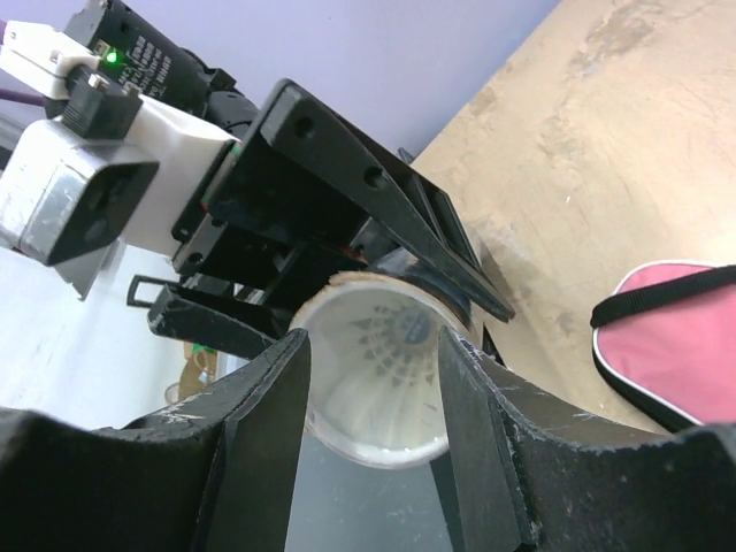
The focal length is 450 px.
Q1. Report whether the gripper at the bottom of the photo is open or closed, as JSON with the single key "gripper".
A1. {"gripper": "open"}

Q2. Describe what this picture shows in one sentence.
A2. A gripper's two fingers are in front of a pale cup held by another black robotic gripper, with a pink item with black trim lying on a beige surface to the right.

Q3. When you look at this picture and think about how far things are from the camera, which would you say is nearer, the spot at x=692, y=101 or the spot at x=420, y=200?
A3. spot at x=420, y=200

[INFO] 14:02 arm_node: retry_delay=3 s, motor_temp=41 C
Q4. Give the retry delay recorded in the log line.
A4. The retry delay is 3 s.

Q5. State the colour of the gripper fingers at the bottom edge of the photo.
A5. The gripper fingers are black.

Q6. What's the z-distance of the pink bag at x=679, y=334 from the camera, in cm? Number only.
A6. 30.8

